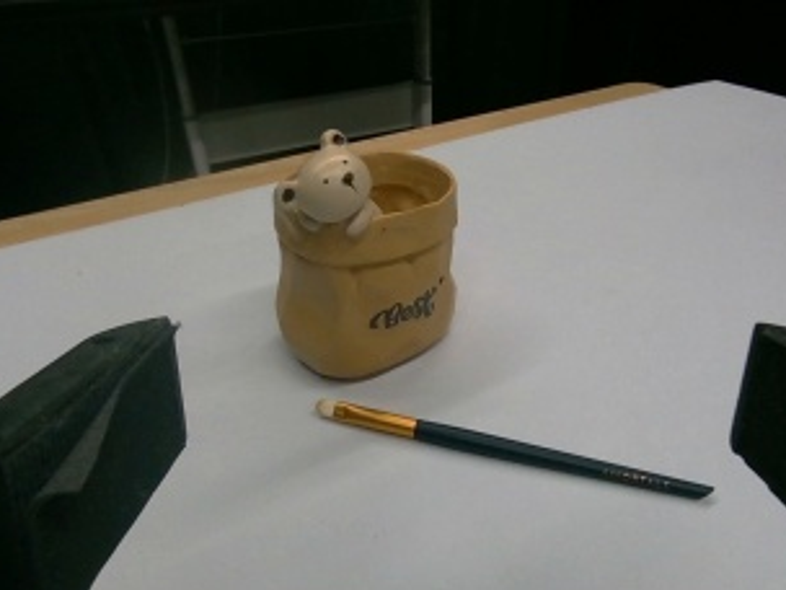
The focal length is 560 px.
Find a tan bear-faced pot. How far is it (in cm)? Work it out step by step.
Pixel: (365, 296)
Endpoints: (283, 266), (448, 266)
Size in the image = 448 - 283 = 165 px
Actual size: about 7.1 cm
Depth = focal length * actual size / size in the image = 560 * 7.1 / 165 = 24.1 cm
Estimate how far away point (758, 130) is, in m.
0.50
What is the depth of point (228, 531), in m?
0.19
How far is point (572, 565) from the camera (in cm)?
18.0
